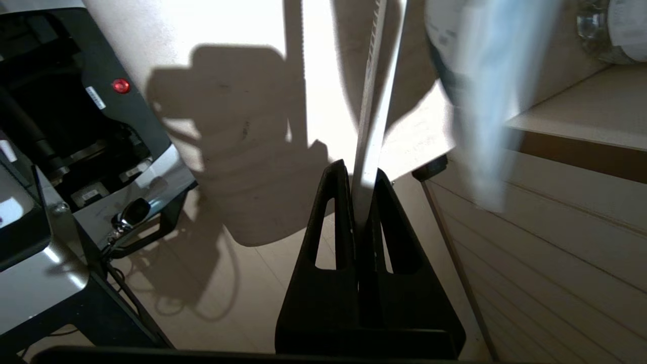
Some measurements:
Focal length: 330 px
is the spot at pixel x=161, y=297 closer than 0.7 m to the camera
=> Nope.
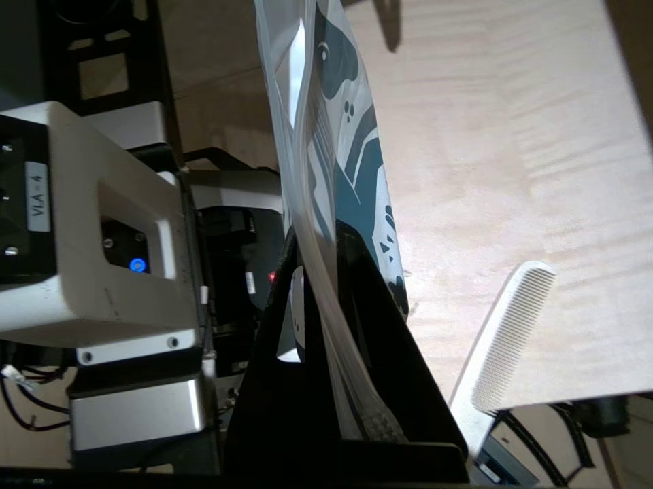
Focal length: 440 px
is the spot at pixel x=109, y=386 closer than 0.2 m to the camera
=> Nope.
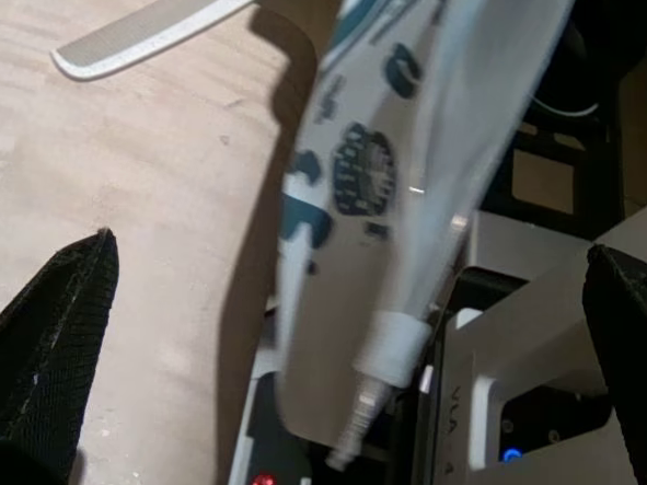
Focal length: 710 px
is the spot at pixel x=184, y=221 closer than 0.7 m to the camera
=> Yep.
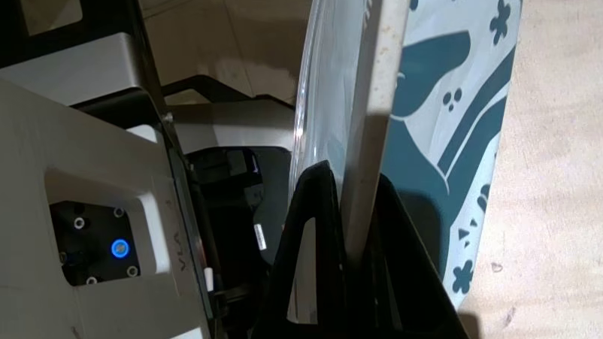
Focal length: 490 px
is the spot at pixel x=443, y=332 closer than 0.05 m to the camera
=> Nope.
